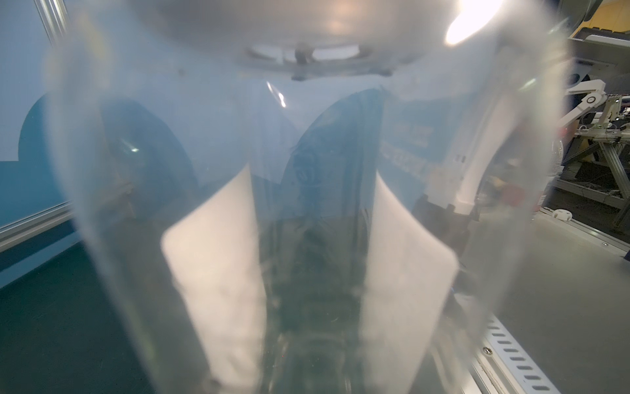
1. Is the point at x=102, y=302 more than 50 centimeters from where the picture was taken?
Nope
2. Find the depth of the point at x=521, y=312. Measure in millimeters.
345
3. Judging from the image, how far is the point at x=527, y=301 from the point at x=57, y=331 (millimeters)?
708
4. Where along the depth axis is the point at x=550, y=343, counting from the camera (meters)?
0.303
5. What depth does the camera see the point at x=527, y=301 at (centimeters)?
36.5
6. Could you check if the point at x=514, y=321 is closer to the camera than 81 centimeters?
Yep
